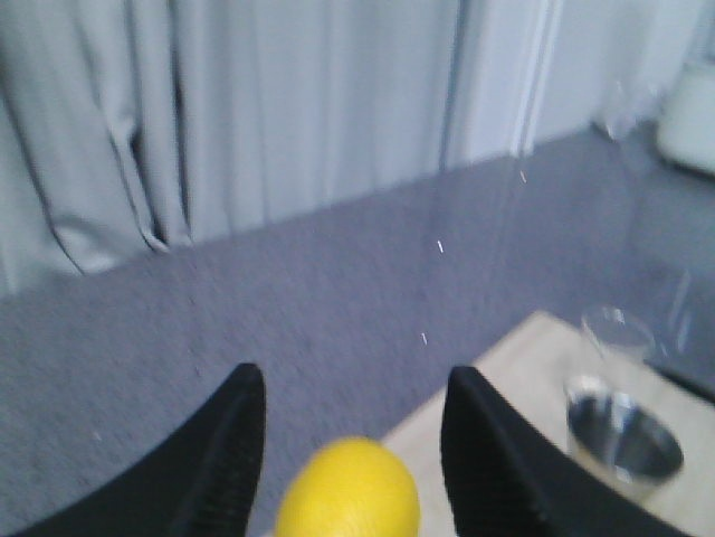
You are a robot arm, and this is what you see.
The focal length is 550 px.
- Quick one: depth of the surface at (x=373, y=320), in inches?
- Somewhere near 20 inches.
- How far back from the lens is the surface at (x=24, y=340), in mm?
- Roughly 439 millimetres.
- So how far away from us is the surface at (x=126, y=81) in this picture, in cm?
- Somewhere near 47 centimetres.
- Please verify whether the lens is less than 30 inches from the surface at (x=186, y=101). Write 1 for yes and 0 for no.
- 1
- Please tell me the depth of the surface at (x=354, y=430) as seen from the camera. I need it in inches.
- About 16 inches from the camera.
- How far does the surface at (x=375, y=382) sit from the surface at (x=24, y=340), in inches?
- Just about 11 inches.
